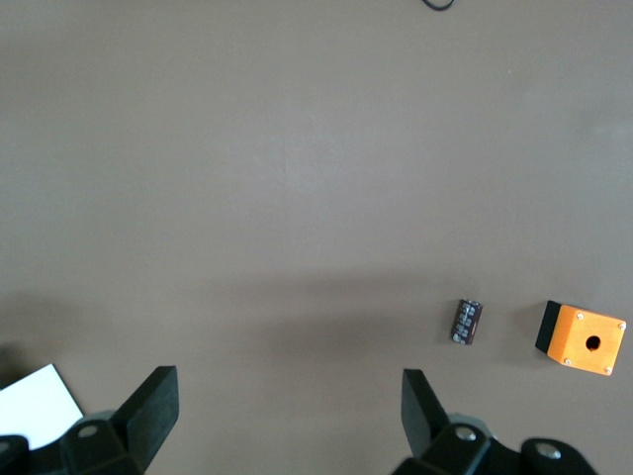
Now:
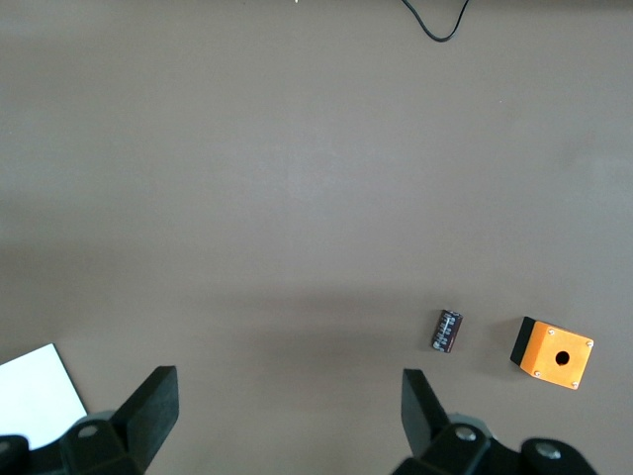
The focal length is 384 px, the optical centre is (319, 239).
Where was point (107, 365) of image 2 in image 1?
[111, 381]
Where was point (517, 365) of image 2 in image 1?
[544, 353]
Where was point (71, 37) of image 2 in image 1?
[43, 36]
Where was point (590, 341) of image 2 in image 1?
[623, 323]
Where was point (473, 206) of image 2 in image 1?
[486, 186]
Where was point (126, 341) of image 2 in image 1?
[128, 355]
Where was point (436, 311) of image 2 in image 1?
[454, 301]
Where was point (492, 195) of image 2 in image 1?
[505, 173]
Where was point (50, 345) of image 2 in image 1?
[50, 366]
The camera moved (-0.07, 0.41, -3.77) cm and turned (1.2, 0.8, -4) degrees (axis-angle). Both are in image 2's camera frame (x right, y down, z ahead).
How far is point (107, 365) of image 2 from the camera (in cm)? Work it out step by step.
In image 1: (111, 381)
Lens distortion: small
Corrected for the turn = (111, 381) rotated by (-1.2, -0.8, 4) degrees = (93, 376)
Disparity in x = 93 − 107 = -14 px
Pixels from centre = 93 − 319 = -226 px
Depth = (focal length × move right − pixels from centre × move ahead) ÷ disparity = (384 × (-0.07) − (-226) × (-3.77)) ÷ (-14) = (-26.88 − 852.02) ÷ (-14) = -878.9 ÷ (-14) = 62.8 cm
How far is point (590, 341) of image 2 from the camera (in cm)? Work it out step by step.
In image 1: (623, 323)
Lens distortion: small
Corrected for the turn = (623, 323) rotated by (-1.2, -0.8, 4) degrees = (609, 351)
Disparity in x = 609 − 590 = 19 px
Pixels from centre = 609 − 319 = 290 px
Depth = (focal length × move right − pixels from centre × move ahead) ÷ disparity = (384 × (-0.07) − 290 × (-3.77)) ÷ 19 = (-26.88 − (-1093.3)) ÷ 19 = 1066.42 ÷ 19 = 56.1 cm
